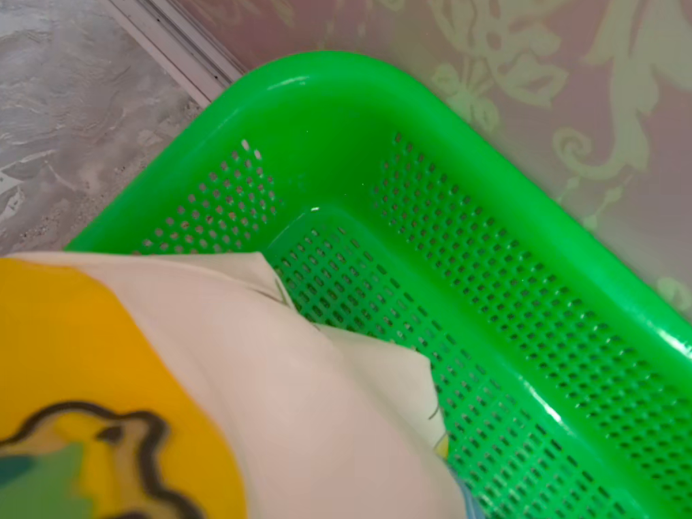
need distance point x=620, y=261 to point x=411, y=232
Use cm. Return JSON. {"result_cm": 10.6}
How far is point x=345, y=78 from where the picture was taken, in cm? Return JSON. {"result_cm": 21.7}
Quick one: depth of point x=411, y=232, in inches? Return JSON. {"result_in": 10.8}
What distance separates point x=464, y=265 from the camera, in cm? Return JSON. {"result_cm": 25.9}
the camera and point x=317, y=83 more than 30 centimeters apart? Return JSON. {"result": false}
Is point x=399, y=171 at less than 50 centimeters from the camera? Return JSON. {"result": true}
